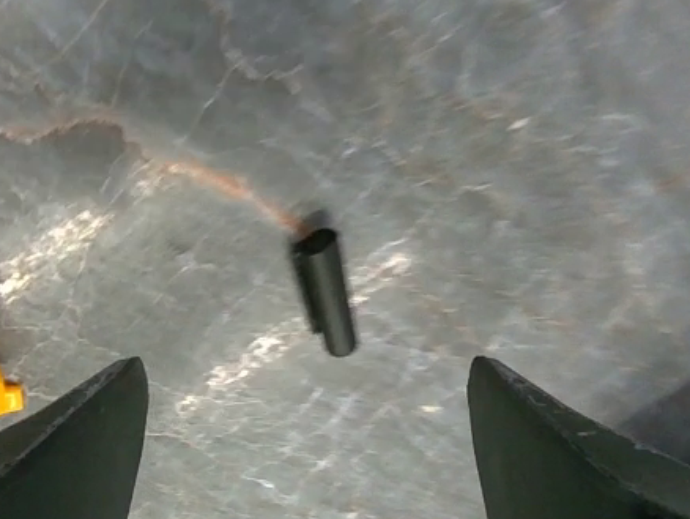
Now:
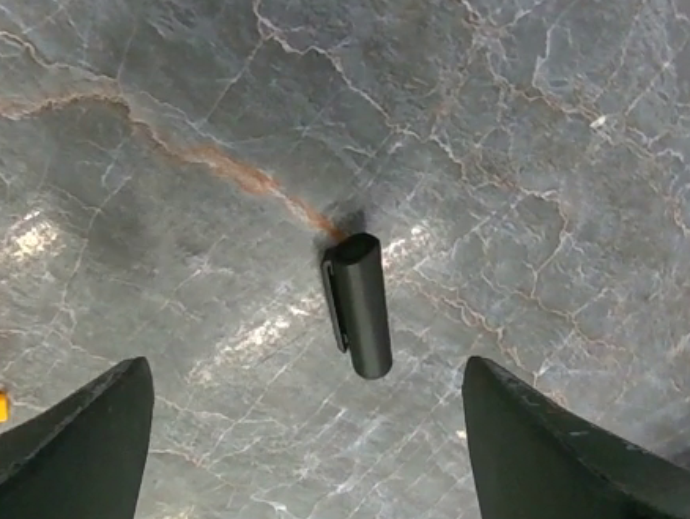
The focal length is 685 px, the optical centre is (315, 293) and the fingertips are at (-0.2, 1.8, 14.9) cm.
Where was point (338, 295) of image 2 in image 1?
[307, 283]
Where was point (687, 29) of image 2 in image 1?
[584, 44]
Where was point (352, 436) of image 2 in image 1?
[328, 413]
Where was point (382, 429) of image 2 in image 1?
[354, 407]
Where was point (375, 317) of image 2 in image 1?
[340, 302]
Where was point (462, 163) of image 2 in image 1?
[405, 164]
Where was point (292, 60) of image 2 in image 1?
[255, 85]
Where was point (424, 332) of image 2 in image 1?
[385, 314]
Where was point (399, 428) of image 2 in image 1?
[370, 405]
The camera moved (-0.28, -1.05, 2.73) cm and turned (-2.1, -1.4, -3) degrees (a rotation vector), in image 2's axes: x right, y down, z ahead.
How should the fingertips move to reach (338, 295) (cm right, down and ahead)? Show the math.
Same point in image 1: (307, 283)
Lens distortion: small
Corrected for the turn = (307, 283) rotated by (2.1, 1.4, 3) degrees = (325, 258)
Parallax in y = 258 - 295 = -37 px
Pixels from centre = 258 - 293 = -35 px
Depth = (focal length · move down - pixels from centre · move ahead) / parallax = (685 · (-1.05) - (-35) · 2.73) / (-37) = (-719.25 - (-95.55)) / (-37) = -623.7 / (-37) = 16.9 cm
Right of the camera = (x - centre x) · depth / focal length = (338 - 315) · 16.9 / 685 = 0.6 cm
Down from the camera = (y - centre y) · depth / focal length = (295 - 293) · 16.9 / 685 = 0.0 cm
Offset = (right, down, depth) - fingertips = (0.6, 0.0, 16.9) - (-0.2, 1.8, 14.9) = (0.8, -1.8, 2.0) cm
Between the fingers? no
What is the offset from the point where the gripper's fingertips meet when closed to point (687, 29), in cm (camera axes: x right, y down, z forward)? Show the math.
Same point in image 1: (584, 44)
Lens distortion: small
Corrected for the turn = (584, 44) rotated by (2.1, 1.4, 3) degrees = (621, 28)
Parallax in x = 621 - 687 = -66 px
Pixels from centre = 621 - 315 = 306 px
Depth = (focal length · move right - pixels from centre · move ahead) / parallax = (685 · (-0.28) - 306 · 2.73) / (-66) = (-191.8 - 835.38) / (-66) = -1027.18 / (-66) = 15.6 cm
Right of the camera ≈ 8.6 cm
Down from the camera ≈ -6.1 cm
Offset = (right, down, depth) - fingertips = (8.6, -6.1, 15.6) - (-0.2, 1.8, 14.9) = (8.8, -7.9, 0.7) cm
Between the fingers? no
